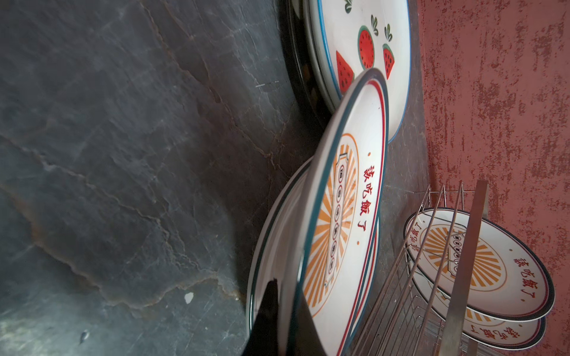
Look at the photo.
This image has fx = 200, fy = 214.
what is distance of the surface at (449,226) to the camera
approximately 0.368 m
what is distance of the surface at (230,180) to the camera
approximately 0.144 m
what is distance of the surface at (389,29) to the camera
approximately 0.243 m
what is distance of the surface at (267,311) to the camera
approximately 0.073 m
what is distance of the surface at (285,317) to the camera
approximately 0.065 m
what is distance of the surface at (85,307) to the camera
approximately 0.097 m
